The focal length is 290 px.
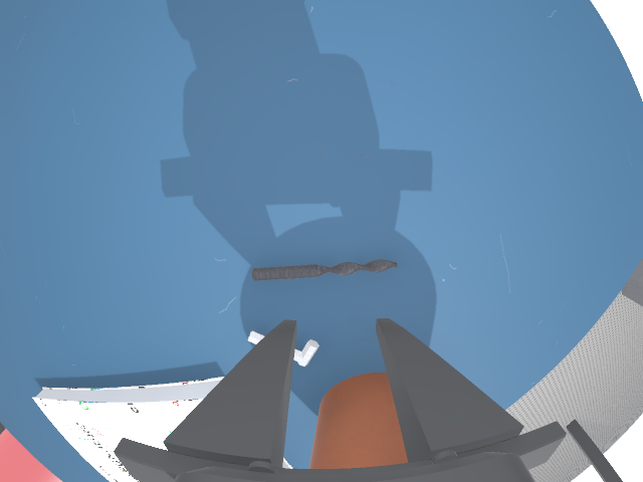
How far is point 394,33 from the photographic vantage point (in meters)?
0.101

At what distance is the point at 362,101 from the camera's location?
0.110m

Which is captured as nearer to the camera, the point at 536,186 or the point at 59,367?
the point at 536,186

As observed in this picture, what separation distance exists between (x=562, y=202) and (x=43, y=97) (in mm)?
309

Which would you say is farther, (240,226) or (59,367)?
(59,367)

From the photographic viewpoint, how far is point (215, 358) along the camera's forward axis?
143 millimetres

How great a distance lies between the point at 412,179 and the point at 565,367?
1694mm

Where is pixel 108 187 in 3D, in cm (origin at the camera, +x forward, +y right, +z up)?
(11.8, -10.9, 2.7)

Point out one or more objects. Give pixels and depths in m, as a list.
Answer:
- hex key (298,353): 0.137 m
- book (121,417): 0.139 m

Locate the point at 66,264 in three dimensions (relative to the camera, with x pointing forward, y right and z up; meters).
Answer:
(0.129, -0.156, -0.014)

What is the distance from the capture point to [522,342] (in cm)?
14.4

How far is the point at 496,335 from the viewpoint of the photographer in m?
0.142

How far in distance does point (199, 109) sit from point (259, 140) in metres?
0.032

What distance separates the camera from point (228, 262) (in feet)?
0.421

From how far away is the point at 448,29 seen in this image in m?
0.099

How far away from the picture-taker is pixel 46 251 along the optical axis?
126 millimetres

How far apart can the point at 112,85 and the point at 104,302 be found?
121 millimetres
